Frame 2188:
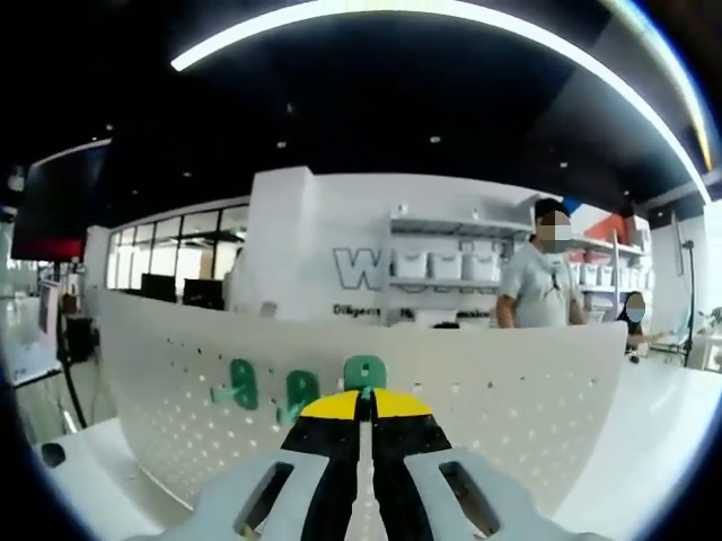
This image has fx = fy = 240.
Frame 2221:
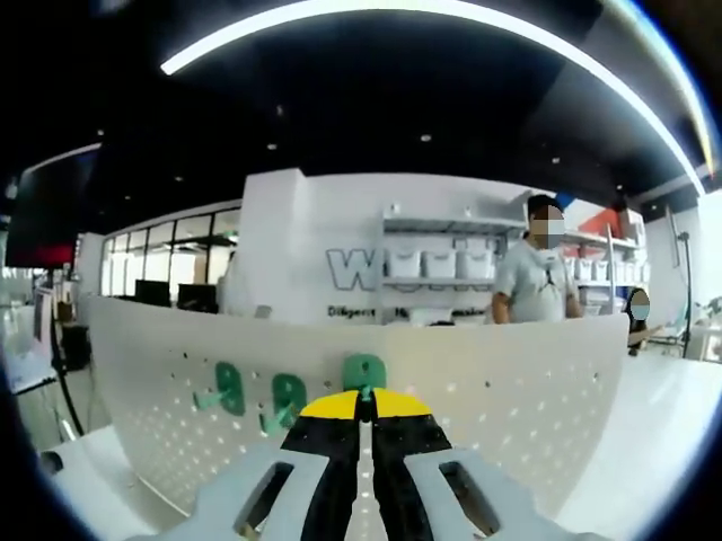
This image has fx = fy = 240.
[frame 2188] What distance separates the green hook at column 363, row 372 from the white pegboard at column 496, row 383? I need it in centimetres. 9.5
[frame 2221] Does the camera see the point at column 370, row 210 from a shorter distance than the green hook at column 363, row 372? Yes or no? No.
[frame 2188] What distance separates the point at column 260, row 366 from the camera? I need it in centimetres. 15.7
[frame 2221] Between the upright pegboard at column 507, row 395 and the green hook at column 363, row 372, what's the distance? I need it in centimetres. 10.0
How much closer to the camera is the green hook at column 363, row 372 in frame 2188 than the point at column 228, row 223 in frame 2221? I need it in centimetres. 321.9
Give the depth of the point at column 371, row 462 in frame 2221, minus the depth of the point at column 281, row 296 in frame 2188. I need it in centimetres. -237.5
